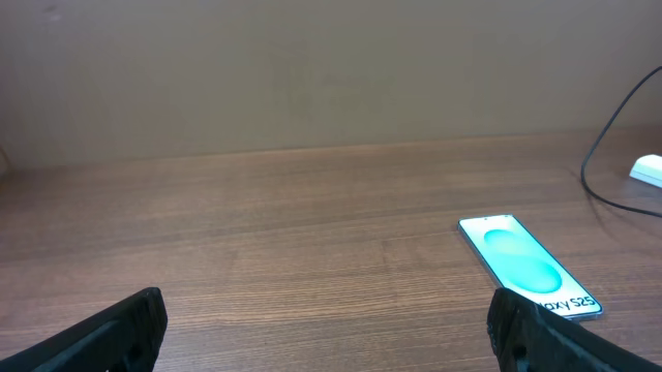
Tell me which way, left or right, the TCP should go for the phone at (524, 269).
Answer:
right
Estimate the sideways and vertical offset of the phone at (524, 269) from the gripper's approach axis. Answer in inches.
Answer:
right: 7.4, then down: 5.5
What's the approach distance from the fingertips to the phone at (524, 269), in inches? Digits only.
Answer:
7.2
